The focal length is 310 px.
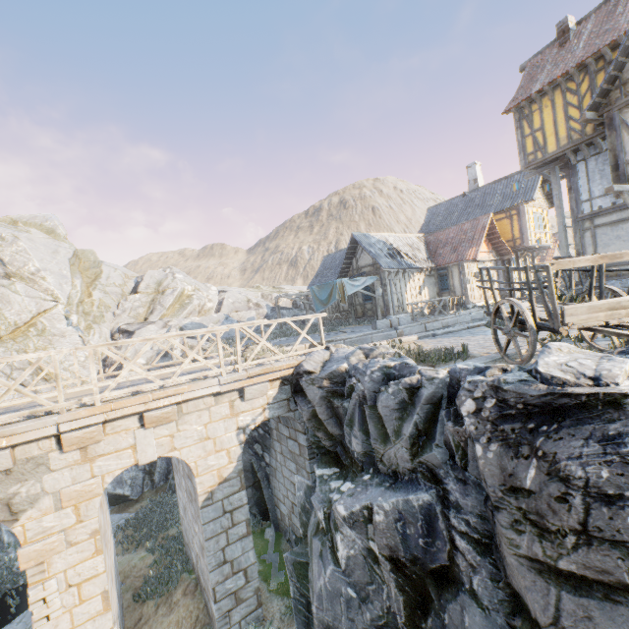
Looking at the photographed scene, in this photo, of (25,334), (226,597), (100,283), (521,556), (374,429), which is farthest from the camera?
(100,283)

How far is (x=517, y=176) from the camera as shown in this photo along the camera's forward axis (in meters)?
24.5

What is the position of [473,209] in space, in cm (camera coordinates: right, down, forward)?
(1334, -880, 2644)

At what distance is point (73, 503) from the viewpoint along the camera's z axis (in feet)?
19.7

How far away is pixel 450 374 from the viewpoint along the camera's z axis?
5.11 m

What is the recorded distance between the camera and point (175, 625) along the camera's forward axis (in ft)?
26.8

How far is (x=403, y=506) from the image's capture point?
5062 mm

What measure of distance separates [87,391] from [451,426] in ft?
29.7

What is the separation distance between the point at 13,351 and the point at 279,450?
59.3ft

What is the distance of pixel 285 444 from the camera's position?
10.1m

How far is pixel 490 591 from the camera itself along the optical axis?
4.07 metres

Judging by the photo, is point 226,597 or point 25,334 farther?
point 25,334

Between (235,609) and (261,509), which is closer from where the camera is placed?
(235,609)

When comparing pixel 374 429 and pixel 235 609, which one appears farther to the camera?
pixel 235 609

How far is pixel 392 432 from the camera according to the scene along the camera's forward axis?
18.3ft

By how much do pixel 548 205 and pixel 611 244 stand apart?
14184 millimetres

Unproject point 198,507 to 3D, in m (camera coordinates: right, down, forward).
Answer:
(-2.79, 4.63, 7.54)

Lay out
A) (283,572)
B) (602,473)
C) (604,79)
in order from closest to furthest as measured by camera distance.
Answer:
1. (602,473)
2. (283,572)
3. (604,79)

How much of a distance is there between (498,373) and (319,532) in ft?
16.8

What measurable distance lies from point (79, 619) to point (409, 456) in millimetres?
7023

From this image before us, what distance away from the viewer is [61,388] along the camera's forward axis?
5883 millimetres

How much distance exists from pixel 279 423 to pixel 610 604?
27.1 ft

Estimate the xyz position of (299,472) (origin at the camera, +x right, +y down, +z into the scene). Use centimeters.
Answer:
(-46, 478, 953)
